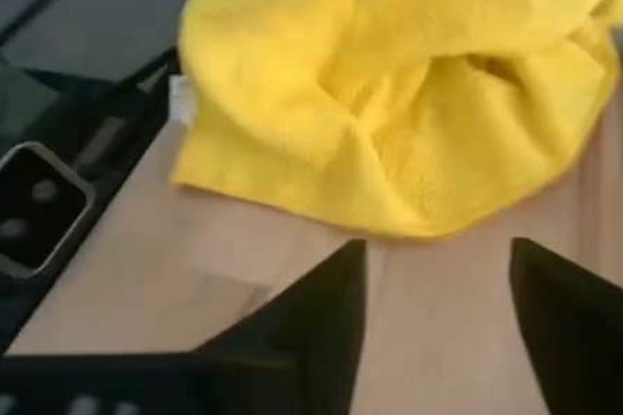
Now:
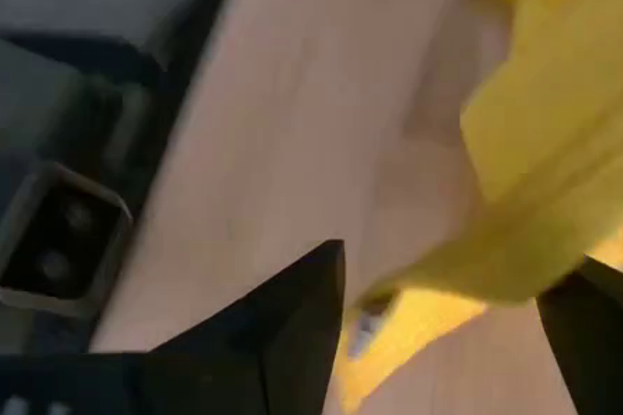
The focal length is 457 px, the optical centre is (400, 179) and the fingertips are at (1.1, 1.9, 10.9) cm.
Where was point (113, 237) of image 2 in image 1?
[74, 219]
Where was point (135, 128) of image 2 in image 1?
[106, 144]
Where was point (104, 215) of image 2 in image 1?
[70, 198]
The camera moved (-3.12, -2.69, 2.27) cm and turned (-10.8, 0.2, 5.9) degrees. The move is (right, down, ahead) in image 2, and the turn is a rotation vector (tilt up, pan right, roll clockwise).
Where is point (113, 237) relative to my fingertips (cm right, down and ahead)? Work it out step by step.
Match in image 1: (74, 219)
Lens distortion: small
Without the rotation = (74, 219) rotated by (10.8, -0.2, -5.9) degrees = (75, 166)
Parallax in y = 166 - 237 = -71 px
Pixels from centre = 166 - 179 = -13 px
Depth = (focal length * move down - pixels from centre * move ahead) / parallax = (457 * (-2.69) - (-13) * 2.27) / (-71) = (-1229.33 - (-29.51)) / (-71) = -1199.82 / (-71) = 16.9 cm
Right of the camera = (x - centre x) * depth / focal length = (113 - 400) * 16.9 / 457 = -10.6 cm
Down from the camera = (y - centre y) * depth / focal length = (237 - 179) * 16.9 / 457 = 2.1 cm
Offset = (right, down, depth) - fingertips = (-10.6, 2.1, 16.9) - (1.1, 1.9, 10.9) = (-11.7, 0.2, 6.0) cm
Between the fingers? no
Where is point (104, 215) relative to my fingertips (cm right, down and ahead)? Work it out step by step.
Match in image 1: (70, 198)
Lens distortion: small
Without the rotation = (70, 198) rotated by (10.8, -0.2, -5.9) degrees = (66, 146)
Parallax in y = 146 - 215 = -69 px
Pixels from centre = 146 - 179 = -33 px
Depth = (focal length * move down - pixels from centre * move ahead) / parallax = (457 * (-2.69) - (-33) * 2.27) / (-69) = (-1229.33 - (-74.91)) / (-69) = -1154.42 / (-69) = 16.7 cm
Right of the camera = (x - centre x) * depth / focal length = (104 - 400) * 16.7 / 457 = -10.8 cm
Down from the camera = (y - centre y) * depth / focal length = (215 - 179) * 16.7 / 457 = 1.3 cm
Offset = (right, down, depth) - fingertips = (-10.8, 1.3, 16.7) - (1.1, 1.9, 10.9) = (-11.9, -0.6, 5.8) cm
Between the fingers? no
